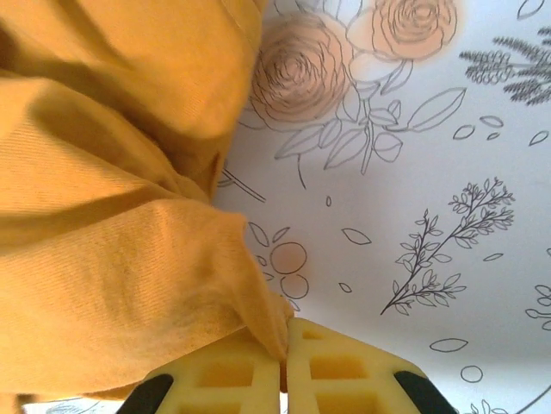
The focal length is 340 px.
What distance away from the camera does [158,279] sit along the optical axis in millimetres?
73

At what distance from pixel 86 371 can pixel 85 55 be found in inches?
3.37

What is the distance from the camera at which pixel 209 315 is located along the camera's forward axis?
8.2 centimetres

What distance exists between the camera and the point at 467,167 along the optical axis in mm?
106

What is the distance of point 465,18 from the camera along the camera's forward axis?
0.346 feet

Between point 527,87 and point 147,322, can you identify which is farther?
point 527,87

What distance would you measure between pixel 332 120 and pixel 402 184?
1.23 inches

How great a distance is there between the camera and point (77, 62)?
9.6 centimetres

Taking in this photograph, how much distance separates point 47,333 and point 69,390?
25mm

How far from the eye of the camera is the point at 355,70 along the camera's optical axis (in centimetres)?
11.2

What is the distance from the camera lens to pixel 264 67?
118 millimetres

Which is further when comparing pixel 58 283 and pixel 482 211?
pixel 482 211

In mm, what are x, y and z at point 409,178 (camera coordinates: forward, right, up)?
(109, 43, 9)

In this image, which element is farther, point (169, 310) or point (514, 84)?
point (514, 84)

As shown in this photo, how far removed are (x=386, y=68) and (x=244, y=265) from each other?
81 mm

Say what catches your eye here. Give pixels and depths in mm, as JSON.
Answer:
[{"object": "t-shirt", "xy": [103, 216], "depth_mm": 75}]

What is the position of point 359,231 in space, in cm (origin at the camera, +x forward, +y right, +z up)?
(11.2, 2.7, -0.8)

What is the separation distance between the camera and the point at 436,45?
10.7cm
